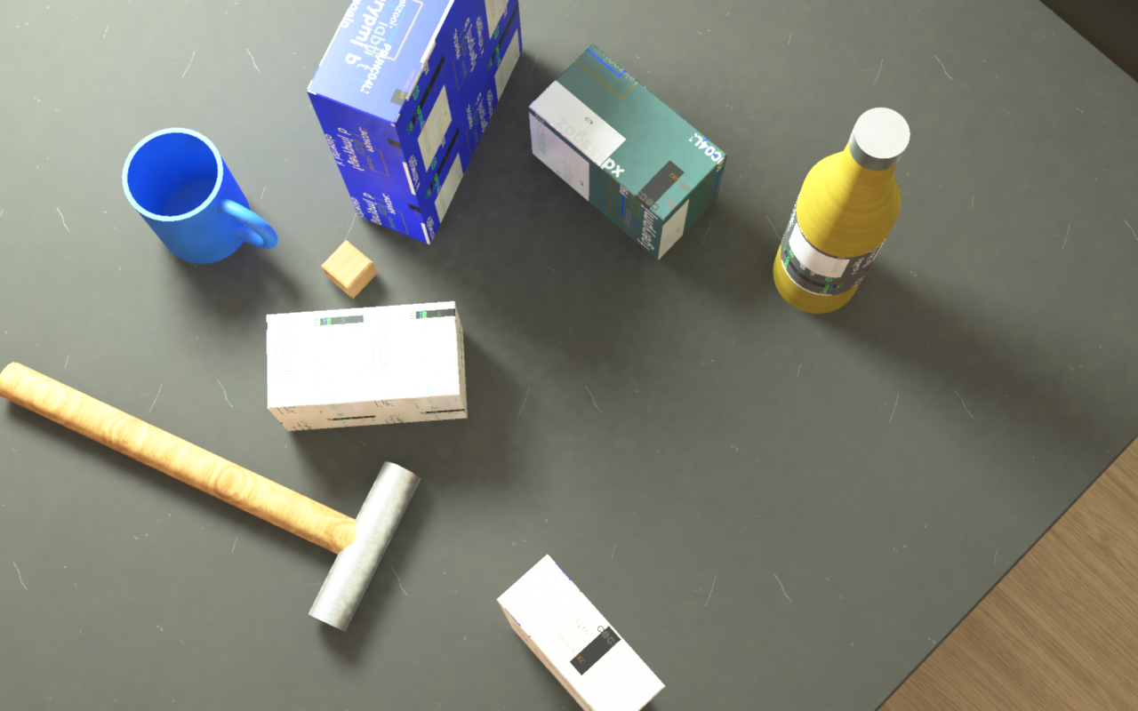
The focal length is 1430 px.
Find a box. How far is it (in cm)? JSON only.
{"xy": [577, 642], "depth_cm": 75.8}
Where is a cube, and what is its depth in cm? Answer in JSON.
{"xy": [349, 269], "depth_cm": 97.7}
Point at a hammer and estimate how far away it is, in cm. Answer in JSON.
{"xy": [237, 486], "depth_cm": 93.6}
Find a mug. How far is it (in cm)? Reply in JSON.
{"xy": [183, 185], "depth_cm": 101.8}
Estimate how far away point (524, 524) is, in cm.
95.3
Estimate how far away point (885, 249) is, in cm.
100.3
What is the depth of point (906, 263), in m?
1.00
